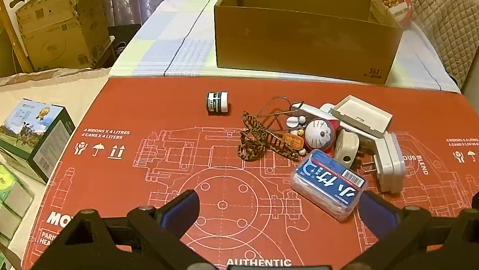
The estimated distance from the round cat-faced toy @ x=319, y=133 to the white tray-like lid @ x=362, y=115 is 118 millimeters.
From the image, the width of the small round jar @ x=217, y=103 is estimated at 34 millimeters.
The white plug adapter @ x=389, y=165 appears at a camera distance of 298 millimeters.
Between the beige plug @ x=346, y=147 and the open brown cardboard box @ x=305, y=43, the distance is 217 millimeters.
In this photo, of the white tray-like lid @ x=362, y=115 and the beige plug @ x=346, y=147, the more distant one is the white tray-like lid.
